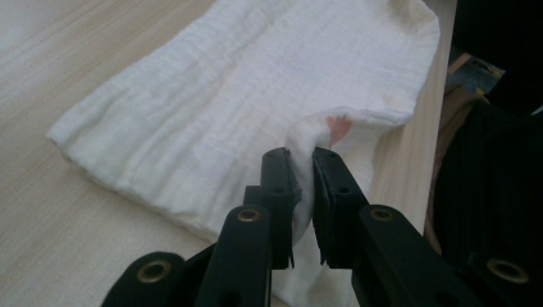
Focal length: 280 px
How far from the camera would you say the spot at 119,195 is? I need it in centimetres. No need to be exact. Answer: 12 cm
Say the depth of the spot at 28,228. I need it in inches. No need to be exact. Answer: 4 in
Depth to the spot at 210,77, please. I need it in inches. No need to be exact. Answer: 6 in
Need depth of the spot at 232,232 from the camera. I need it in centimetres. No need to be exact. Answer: 6 cm
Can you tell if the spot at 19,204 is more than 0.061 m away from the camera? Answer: yep
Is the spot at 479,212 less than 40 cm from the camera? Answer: yep
